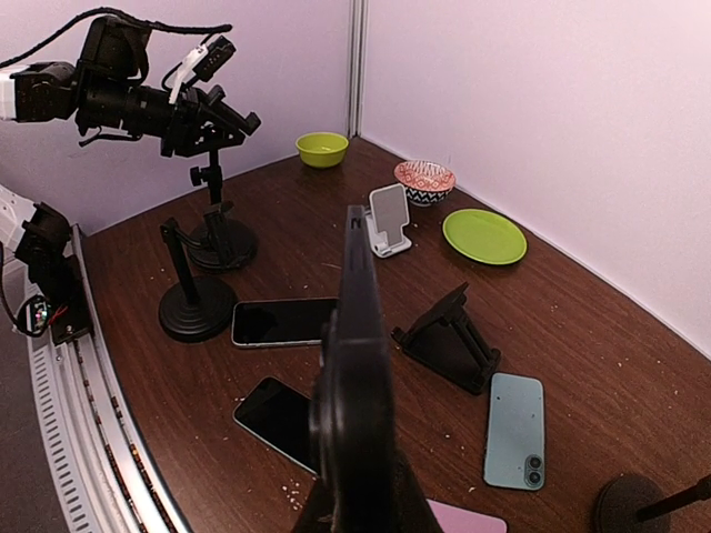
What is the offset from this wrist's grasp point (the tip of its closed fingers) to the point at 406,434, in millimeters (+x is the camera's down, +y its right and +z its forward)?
(130, 47, 284)

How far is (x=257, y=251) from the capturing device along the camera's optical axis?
1.920ft

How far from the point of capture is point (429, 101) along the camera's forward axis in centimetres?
76.6

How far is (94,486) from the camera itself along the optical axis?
284mm

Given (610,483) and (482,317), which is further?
(482,317)

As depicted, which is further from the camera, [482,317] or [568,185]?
[568,185]

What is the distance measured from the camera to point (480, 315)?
510mm

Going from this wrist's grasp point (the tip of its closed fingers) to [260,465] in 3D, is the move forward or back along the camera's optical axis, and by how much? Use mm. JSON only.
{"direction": "forward", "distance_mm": 247}

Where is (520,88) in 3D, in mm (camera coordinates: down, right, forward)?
(-319, 290, 593)

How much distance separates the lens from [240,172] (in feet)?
2.772

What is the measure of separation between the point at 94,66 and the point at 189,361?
362 millimetres

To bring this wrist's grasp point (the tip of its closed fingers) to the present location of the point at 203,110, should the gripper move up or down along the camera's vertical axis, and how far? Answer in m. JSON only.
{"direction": "up", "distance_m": 0.228}

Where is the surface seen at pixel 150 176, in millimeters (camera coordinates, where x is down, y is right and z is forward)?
(-184, -441, 692)

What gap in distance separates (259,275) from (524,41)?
60.2cm

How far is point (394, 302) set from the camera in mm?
521

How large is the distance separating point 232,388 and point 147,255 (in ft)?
1.007

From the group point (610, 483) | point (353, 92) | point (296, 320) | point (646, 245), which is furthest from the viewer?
point (353, 92)

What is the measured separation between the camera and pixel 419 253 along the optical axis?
0.604m

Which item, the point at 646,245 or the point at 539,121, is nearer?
the point at 646,245

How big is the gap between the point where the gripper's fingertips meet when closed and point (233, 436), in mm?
329

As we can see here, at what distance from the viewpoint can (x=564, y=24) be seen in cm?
47.3

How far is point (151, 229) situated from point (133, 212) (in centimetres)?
14.1

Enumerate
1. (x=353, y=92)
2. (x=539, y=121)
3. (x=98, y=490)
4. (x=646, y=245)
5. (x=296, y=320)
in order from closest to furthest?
(x=98, y=490) → (x=296, y=320) → (x=646, y=245) → (x=539, y=121) → (x=353, y=92)

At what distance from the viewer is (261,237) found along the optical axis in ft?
2.020

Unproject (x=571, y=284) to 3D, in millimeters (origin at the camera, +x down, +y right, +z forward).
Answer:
(35, 355, 567)

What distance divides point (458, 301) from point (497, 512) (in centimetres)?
23.7

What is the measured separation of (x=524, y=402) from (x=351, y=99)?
82.4 cm
